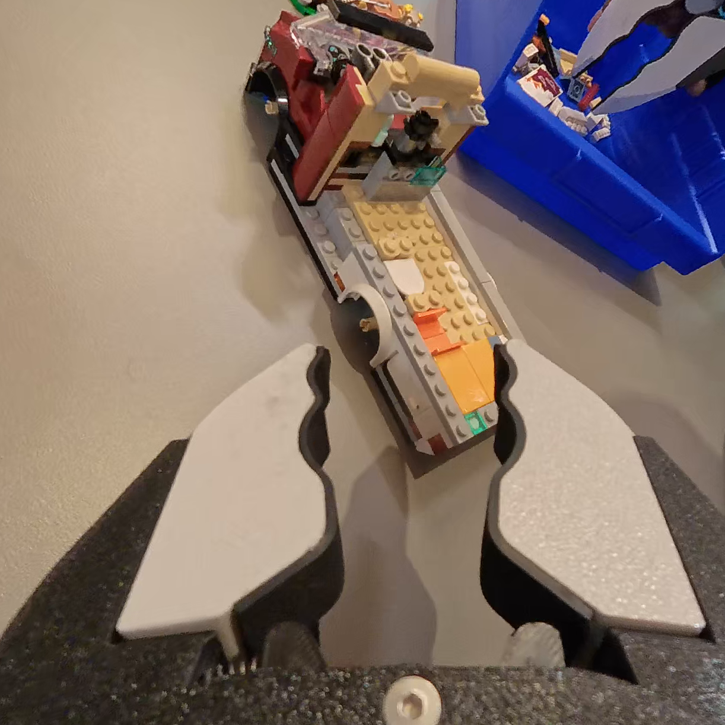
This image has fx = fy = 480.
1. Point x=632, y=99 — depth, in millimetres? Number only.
334
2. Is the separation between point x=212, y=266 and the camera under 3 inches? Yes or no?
No.
